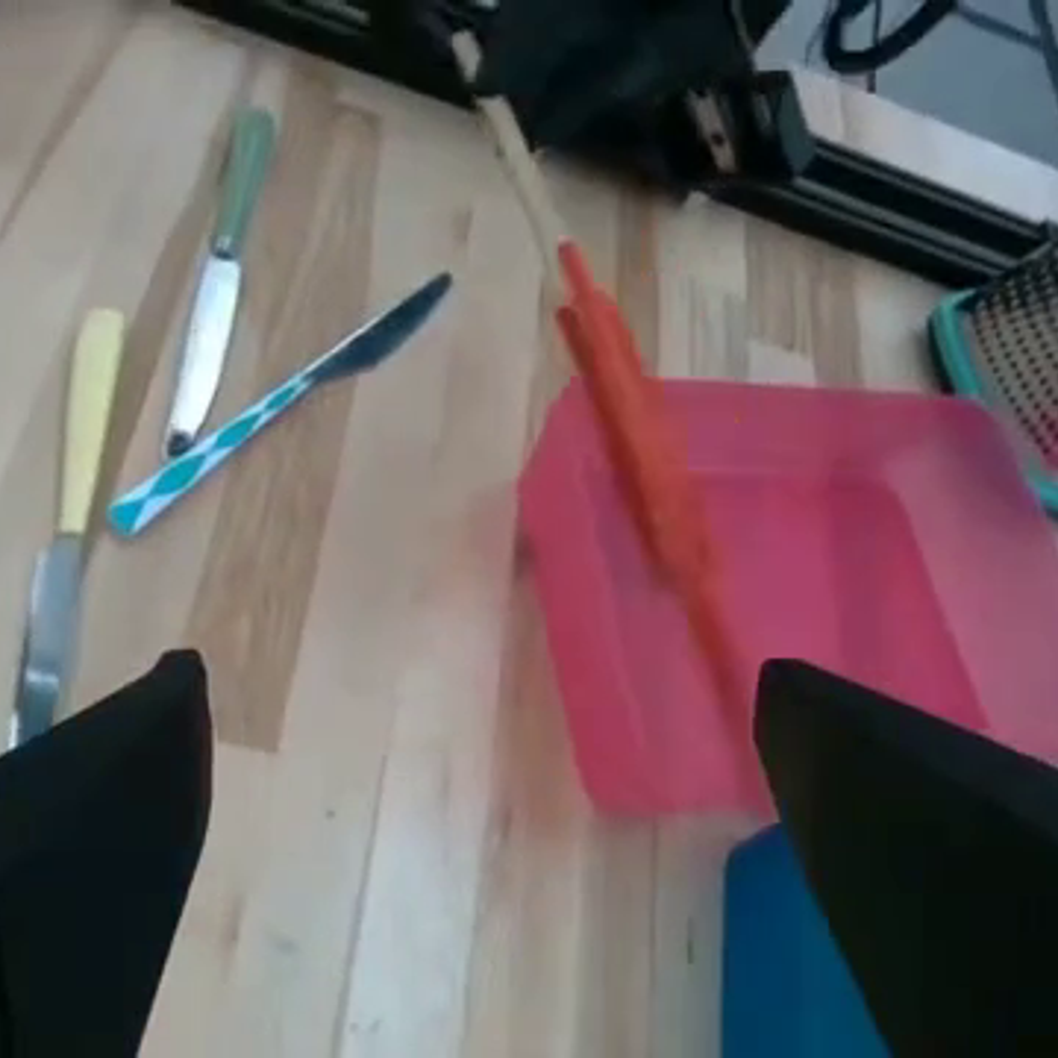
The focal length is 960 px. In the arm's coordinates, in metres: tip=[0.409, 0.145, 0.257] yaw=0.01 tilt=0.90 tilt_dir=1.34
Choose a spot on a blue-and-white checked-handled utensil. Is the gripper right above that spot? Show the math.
Blue-and-white checked-handled utensil: pixel (395, 324)
Spot straight below the gripper: (222, 938)
Offset right in the image ≈ 0.058 m
Offset up in the image ≈ 0.293 m
Image right, in the arm's axes = (cos(yaw), sin(yaw)) = (cos(0.01), sin(0.01)) = (1.000, 0.010)
Image up, in the arm's axes = (-sin(yaw), cos(yaw)) = (-0.010, 1.000)
Move = offset right * image right + offset up * image up = 0.058 * (1.000, 0.010) + 0.293 * (-0.010, 1.000) = (0.055, 0.294) m
Goal = tip + move = (0.409, 0.145) + (0.055, 0.294) = (0.464, 0.439) m
Length of the move = sqrt(0.055^2 + 0.294^2) = 0.299 m
Lined up (within 0.02 m)? 0.299 >= 0.02, so no
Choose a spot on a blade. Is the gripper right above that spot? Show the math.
Blade: pixel (218, 283)
Spot straight below the gripper: (222, 938)
Offset right in the image ≈ -0.032 m
Offset up in the image ≈ 0.295 m
Image right, in the arm's axes = (cos(yaw), sin(yaw)) = (cos(0.01), sin(0.01)) = (1.000, 0.010)
Image up, in the arm's axes = (-sin(yaw), cos(yaw)) = (-0.010, 1.000)
Move = offset right * image right + offset up * image up = -0.032 * (1.000, 0.010) + 0.295 * (-0.010, 1.000) = (-0.035, 0.295) m
Goal = tip + move = (0.409, 0.145) + (-0.035, 0.295) = (0.374, 0.440) m
Length of the move = sqrt((-0.035)^2 + 0.295^2) = 0.297 m
Lined up (within 0.02 m)? 0.297 >= 0.02, so no
